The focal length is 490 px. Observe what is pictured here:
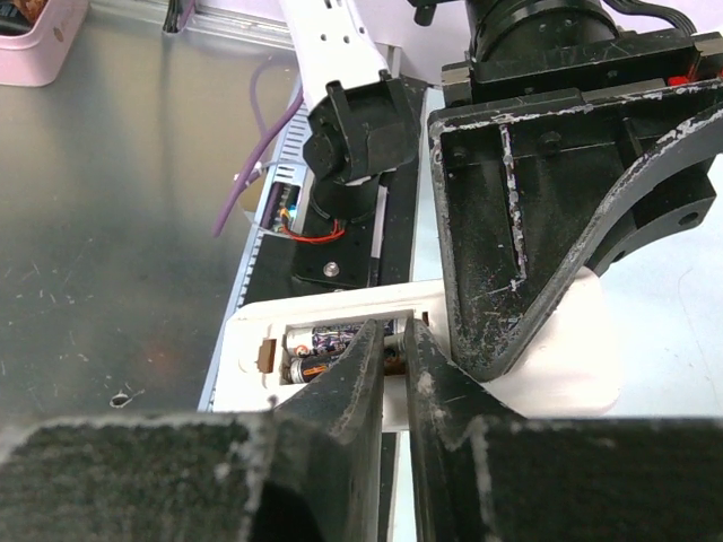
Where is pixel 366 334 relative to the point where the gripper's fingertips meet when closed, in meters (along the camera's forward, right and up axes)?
(-0.025, -0.009, 0.002)

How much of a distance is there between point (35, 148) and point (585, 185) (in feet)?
1.775

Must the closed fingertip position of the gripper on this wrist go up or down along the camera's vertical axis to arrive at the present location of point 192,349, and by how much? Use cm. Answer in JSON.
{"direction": "down", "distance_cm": 4.7}

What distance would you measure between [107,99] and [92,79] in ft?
0.133

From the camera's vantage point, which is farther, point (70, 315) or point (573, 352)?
point (70, 315)

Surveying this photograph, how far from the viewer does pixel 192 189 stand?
19.77 inches

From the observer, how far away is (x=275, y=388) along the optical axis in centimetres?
16.0

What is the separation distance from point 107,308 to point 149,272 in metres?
0.045

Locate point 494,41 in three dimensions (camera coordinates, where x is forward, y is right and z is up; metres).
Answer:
(0.191, 0.053, 0.092)

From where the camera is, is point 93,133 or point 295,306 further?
point 93,133

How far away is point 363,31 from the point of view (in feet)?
1.294

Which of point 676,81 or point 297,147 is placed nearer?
point 676,81

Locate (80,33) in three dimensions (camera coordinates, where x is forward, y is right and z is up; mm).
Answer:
(614, -341, 290)

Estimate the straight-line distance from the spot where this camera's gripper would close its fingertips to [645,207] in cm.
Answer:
10.7

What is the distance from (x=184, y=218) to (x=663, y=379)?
49.3cm

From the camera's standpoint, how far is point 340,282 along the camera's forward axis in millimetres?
460

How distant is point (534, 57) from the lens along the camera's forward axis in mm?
158

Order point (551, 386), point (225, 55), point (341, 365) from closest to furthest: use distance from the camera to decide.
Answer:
1. point (341, 365)
2. point (551, 386)
3. point (225, 55)

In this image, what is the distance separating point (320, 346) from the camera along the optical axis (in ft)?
0.534

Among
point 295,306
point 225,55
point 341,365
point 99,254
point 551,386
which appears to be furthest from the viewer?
point 225,55

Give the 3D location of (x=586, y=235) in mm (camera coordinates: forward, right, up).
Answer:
(136, 65, 10)

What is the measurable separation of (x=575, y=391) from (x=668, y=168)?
7.4 centimetres

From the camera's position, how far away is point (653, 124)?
0.146 metres

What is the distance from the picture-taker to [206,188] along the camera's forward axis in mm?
506

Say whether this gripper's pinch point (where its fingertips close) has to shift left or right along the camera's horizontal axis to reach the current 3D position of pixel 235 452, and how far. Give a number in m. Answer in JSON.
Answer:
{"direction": "left", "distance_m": 0.019}

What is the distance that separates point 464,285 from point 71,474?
122mm

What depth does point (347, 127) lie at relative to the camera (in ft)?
1.236
